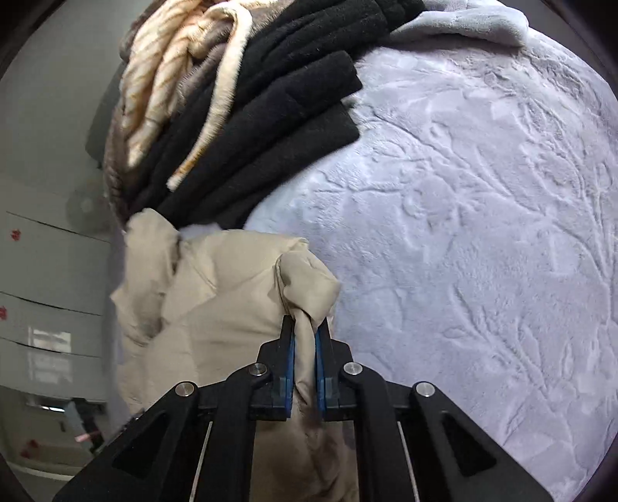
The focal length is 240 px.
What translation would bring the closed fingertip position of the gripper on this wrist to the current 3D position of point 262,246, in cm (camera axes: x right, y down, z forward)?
(-3.0, -4.7, 3.1)

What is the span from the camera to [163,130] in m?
0.23

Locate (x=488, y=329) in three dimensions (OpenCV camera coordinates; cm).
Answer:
(8.2, 3.0, 8.0)

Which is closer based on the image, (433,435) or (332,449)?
(433,435)

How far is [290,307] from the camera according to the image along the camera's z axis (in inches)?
4.40

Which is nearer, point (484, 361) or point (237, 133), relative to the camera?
point (484, 361)

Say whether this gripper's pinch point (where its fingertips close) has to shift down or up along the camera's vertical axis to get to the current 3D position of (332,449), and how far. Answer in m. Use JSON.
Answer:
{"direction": "down", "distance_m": 0.055}

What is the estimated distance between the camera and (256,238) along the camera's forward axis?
0.17 meters

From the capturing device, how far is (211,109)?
6.59 inches

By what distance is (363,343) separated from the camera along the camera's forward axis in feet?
0.39

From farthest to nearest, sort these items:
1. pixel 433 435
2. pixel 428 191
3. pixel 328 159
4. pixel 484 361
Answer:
pixel 328 159 → pixel 428 191 → pixel 484 361 → pixel 433 435

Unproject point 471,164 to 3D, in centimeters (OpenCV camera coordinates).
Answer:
(8.8, -5.1, 9.5)

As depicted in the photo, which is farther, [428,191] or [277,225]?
[277,225]

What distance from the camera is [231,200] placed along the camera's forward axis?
0.20 m

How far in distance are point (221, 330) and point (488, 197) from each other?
16.8 centimetres

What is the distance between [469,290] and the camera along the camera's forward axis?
0.09 meters

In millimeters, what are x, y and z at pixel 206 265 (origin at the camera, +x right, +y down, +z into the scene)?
(-81, 3, 184)

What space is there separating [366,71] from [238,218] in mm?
182

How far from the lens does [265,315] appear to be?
12.1cm

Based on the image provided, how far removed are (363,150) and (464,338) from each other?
0.420ft

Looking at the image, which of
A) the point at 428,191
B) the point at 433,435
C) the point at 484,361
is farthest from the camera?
the point at 428,191

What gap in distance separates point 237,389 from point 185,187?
20.5 cm

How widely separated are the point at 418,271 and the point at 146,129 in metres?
0.33

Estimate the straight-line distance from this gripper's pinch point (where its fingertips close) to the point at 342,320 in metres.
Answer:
0.02

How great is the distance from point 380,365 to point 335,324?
1.39 inches

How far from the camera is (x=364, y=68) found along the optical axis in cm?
15.6

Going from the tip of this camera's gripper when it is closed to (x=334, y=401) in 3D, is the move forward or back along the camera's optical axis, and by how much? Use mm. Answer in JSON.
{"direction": "back", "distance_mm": 64}
